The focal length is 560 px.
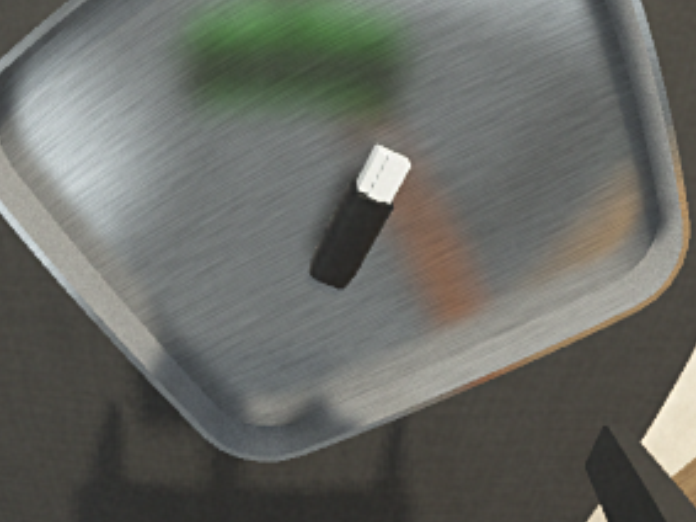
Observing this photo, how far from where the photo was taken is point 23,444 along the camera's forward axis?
0.24 metres

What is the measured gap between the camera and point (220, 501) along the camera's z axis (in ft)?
0.89

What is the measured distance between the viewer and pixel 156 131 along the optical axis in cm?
17.1

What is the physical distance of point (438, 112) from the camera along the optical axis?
0.579 feet

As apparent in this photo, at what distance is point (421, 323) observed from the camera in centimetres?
21.8

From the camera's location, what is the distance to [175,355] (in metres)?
0.22

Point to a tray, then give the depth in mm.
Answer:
[286,94], 170 mm

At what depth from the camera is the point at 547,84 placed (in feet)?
0.57

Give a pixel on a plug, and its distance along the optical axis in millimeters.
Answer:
(357,220), 180 millimeters

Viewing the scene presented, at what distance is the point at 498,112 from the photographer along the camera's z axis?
0.18 metres

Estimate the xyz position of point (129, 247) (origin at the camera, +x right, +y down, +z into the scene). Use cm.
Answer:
(-7.9, -0.6, 19.1)
